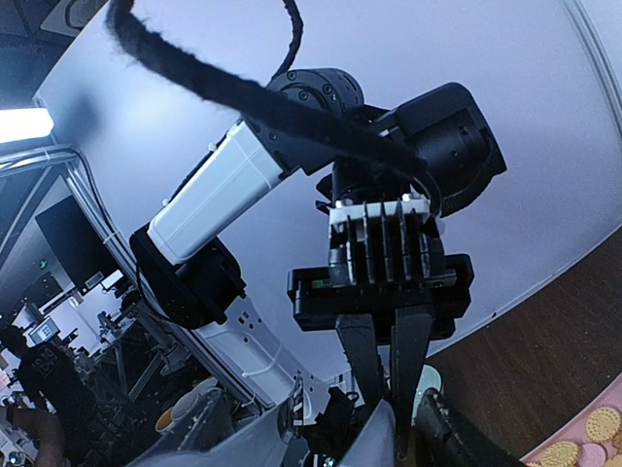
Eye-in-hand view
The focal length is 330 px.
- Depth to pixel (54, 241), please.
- 0.600m
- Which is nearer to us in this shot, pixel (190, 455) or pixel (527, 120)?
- pixel (190, 455)
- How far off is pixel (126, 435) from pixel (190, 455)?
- 3.219m
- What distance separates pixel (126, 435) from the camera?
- 2.199m
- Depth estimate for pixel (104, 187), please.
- 0.574m
